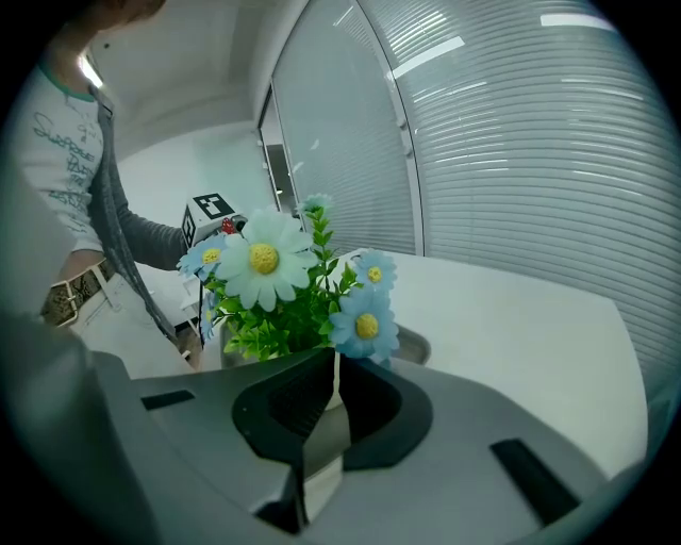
<question>The spot at pixel (270, 340) is less than 20 centimeters from camera, true? Return a boolean.</question>
<answer>True</answer>
<question>The spot at pixel (364, 183) is less than 100 centimeters from camera, true? Return a boolean.</question>
<answer>True</answer>
<question>The spot at pixel (391, 232) is less than 42 centimeters from camera, true? Return a boolean.</question>
<answer>False</answer>
<question>The spot at pixel (468, 232) is less than 60 centimeters from camera, true? Return a boolean.</question>
<answer>True</answer>
<question>The spot at pixel (398, 151) is less than 20 centimeters from camera, true? Return a boolean.</question>
<answer>False</answer>
<question>The spot at pixel (366, 229) is less than 100 centimeters from camera, true? Return a boolean.</question>
<answer>True</answer>
